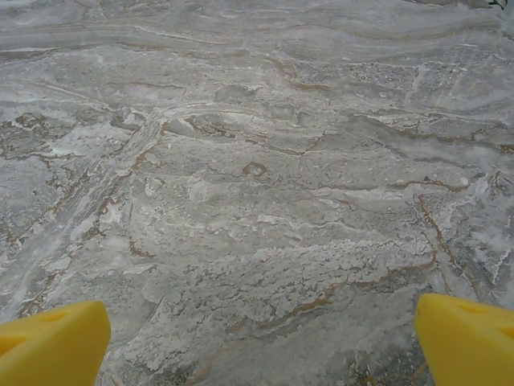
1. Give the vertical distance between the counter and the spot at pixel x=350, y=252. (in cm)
0.0
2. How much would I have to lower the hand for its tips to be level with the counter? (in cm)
5.3
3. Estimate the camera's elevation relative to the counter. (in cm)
14.9
